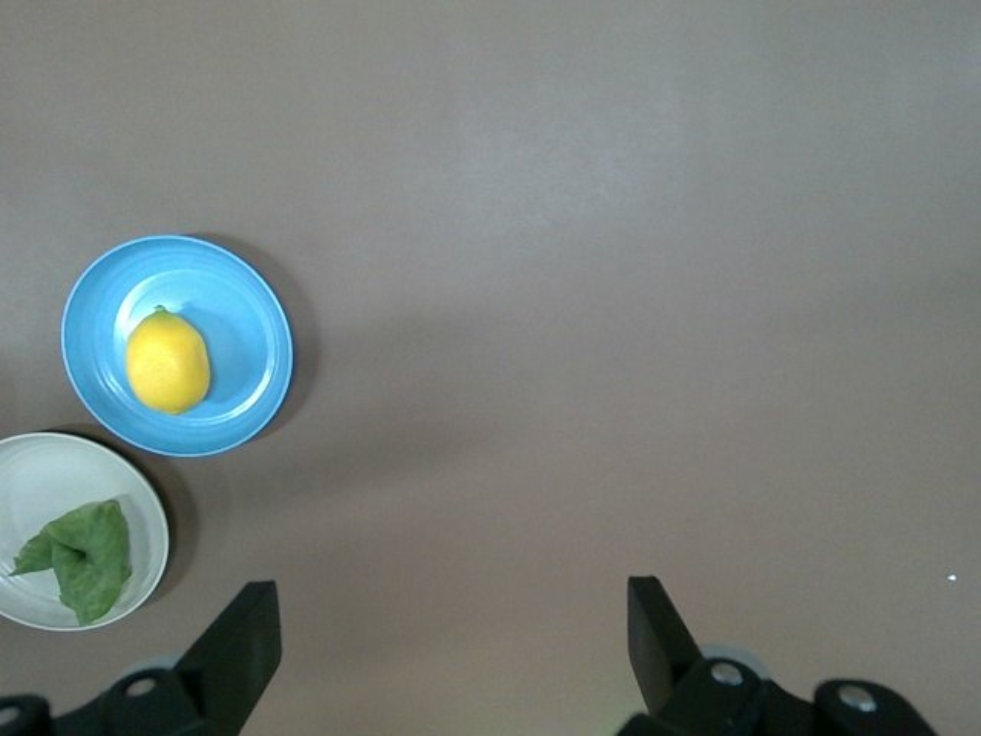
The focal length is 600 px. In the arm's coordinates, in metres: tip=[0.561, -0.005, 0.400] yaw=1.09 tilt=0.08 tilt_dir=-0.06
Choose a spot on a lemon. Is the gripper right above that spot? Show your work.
Lemon: at (169, 361)
Going straight down, the gripper lands at: (463, 352)
Offset right in the image ≈ -0.240 m
Offset up in the image ≈ 0.009 m
Image right, in the arm's axes = (cos(yaw), sin(yaw)) = (cos(1.09), sin(1.09)) = (0.462, 0.887)
Image up, in the arm's axes = (-sin(yaw), cos(yaw)) = (-0.887, 0.462)
Move = offset right × image right + offset up × image up = -0.240 × (0.462, 0.887) + 0.009 × (-0.887, 0.462) = (-0.119, -0.209) m
Target = tip + move = (0.561, -0.005) + (-0.119, -0.209) = (0.442, -0.214) m
Distance to move = √((-0.119)² + (-0.209)²) = 0.241 m
Lined up (within 0.02 m)? 0.241 ≥ 0.02, so no
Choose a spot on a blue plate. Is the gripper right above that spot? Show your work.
Blue plate: at (242, 313)
Going straight down, the gripper lands at: (463, 352)
Offset right in the image ≈ -0.198 m
Offset up in the image ≈ 0.041 m
Image right, in the arm's axes = (cos(yaw), sin(yaw)) = (cos(1.09), sin(1.09)) = (0.462, 0.887)
Image up, in the arm's axes = (-sin(yaw), cos(yaw)) = (-0.887, 0.462)
Move = offset right × image right + offset up × image up = -0.198 × (0.462, 0.887) + 0.041 × (-0.887, 0.462) = (-0.128, -0.157) m
Target = tip + move = (0.561, -0.005) + (-0.128, -0.157) = (0.433, -0.162) m
Distance to move = √((-0.128)² + (-0.157)²) = 0.203 m
Lined up (within 0.02 m)? 0.203 ≥ 0.02, so no
